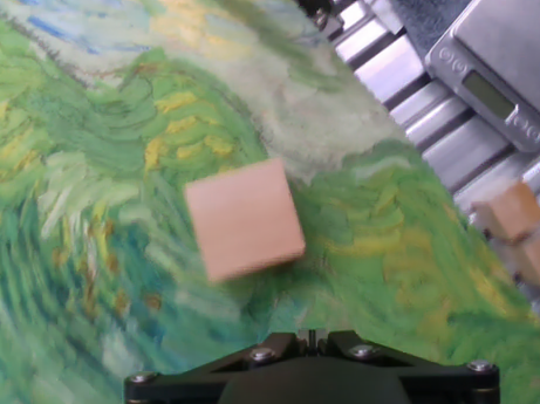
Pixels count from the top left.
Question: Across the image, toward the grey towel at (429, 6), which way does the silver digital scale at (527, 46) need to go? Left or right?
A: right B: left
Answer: B

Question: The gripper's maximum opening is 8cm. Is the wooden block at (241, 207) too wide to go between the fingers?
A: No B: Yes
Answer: A

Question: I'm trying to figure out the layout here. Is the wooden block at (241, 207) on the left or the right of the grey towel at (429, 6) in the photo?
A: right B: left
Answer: B

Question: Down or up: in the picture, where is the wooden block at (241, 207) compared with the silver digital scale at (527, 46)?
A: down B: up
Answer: A

